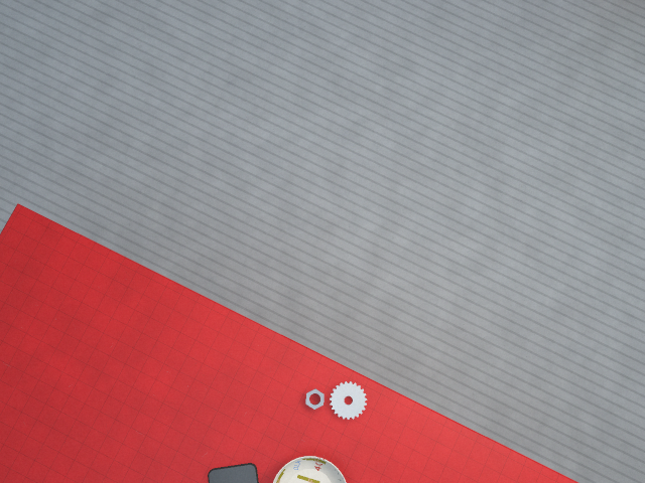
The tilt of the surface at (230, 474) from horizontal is 0 degrees.
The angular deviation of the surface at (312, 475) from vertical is 90 degrees.
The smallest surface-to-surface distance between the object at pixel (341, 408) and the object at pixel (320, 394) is 0.3 inches.
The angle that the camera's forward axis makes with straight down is 9 degrees.
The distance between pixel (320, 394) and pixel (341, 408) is 1.4 inches.
